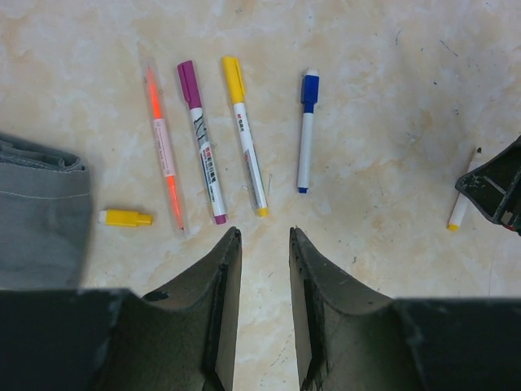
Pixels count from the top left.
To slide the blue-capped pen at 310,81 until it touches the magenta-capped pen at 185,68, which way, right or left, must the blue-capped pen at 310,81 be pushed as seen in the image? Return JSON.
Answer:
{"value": "left"}
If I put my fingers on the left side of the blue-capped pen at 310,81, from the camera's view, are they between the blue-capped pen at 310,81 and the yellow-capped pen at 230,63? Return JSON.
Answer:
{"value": "yes"}
